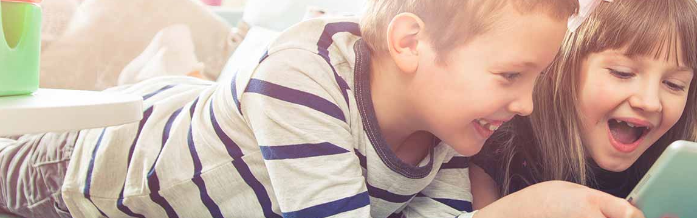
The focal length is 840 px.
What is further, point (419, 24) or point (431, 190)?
point (431, 190)

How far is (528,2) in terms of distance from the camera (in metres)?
0.85

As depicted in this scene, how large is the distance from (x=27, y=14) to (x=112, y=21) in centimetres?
128

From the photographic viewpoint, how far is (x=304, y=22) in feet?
3.17

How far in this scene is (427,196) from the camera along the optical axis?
3.52 ft

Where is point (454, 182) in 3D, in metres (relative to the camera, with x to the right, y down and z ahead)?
(0.14, 0.09, 1.07)

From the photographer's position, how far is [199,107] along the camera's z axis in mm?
1077

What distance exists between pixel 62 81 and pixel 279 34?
1199 millimetres

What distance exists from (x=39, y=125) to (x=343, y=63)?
400mm

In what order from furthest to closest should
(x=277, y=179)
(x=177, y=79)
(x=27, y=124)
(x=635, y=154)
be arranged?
(x=177, y=79) → (x=635, y=154) → (x=277, y=179) → (x=27, y=124)

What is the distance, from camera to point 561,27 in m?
0.87

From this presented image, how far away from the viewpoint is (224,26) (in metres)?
2.15

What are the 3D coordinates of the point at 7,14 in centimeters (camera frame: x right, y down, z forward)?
(-32, -9, 82)

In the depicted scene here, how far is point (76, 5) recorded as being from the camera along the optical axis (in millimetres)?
2190

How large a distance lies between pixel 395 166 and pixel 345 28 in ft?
0.57

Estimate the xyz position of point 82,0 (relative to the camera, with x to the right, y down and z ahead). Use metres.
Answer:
(-0.74, -0.30, 2.43)

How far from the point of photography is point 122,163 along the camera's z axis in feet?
3.77

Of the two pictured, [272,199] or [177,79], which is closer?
[272,199]

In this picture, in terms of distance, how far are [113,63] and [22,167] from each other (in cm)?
83

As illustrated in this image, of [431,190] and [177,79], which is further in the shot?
[177,79]

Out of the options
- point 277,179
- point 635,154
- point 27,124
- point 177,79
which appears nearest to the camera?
point 27,124

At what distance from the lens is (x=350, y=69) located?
37.5 inches

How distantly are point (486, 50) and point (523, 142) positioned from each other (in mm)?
308
